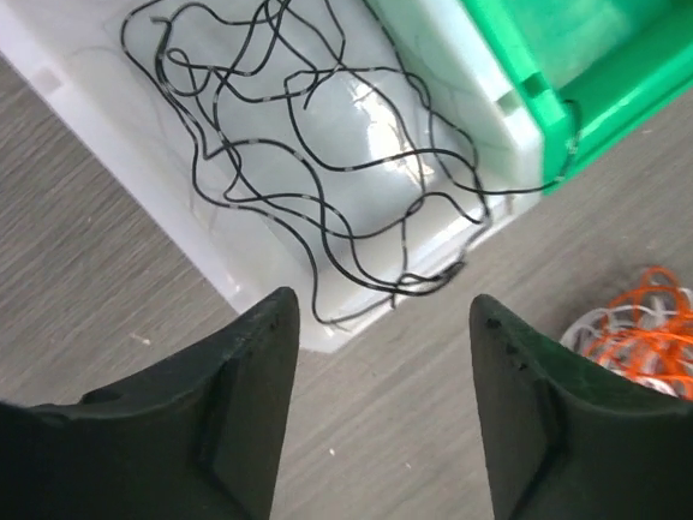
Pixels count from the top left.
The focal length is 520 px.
If the image were rotated by four quarter turns, would the green rectangular plastic bin @ (611,21) sit on the left or right? Right.
If this photo were rotated 180 degrees, would the green rectangular plastic bin @ (611,21) end up left of centre? Yes.
